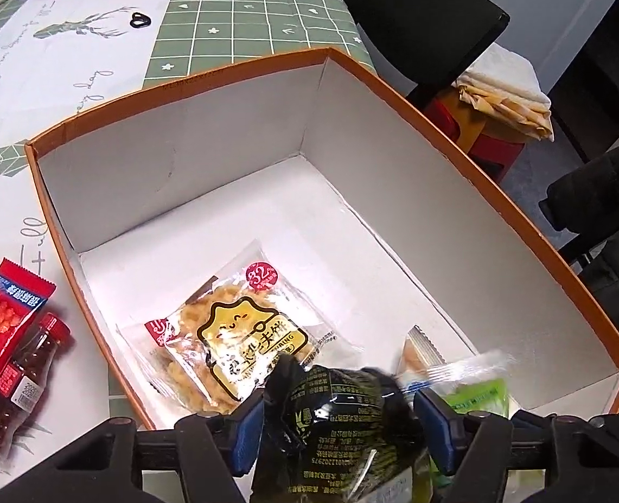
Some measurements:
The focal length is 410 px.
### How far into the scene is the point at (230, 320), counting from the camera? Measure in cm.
23.1 cm

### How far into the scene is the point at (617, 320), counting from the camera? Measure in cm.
43.1 cm

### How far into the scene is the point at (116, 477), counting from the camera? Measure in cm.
6.4 cm

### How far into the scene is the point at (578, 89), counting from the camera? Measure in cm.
234.2 cm

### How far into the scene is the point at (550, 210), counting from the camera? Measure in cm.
71.4 cm

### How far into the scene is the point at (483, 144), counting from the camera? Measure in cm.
89.5 cm

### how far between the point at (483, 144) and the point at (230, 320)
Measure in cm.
86.4 cm

